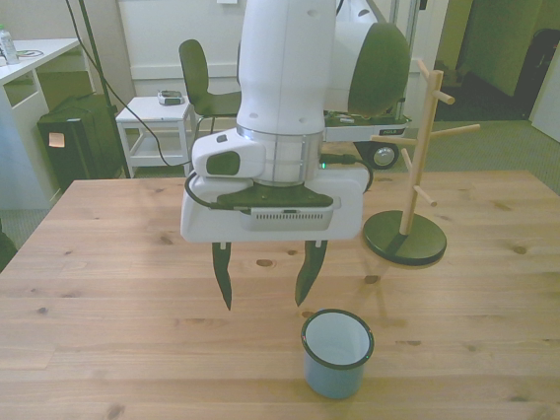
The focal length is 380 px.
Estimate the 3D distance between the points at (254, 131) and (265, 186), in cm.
5.9
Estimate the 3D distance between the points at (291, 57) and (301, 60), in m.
0.009
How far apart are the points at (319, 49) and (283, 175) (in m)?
0.12
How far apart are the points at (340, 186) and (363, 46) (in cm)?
14.4
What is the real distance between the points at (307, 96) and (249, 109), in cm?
5.4
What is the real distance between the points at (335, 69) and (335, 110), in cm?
5.6
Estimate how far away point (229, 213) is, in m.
0.40
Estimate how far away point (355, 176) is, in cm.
40.4
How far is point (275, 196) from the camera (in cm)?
40.2
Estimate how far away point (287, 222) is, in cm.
41.4
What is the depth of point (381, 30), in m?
0.39
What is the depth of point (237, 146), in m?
0.36
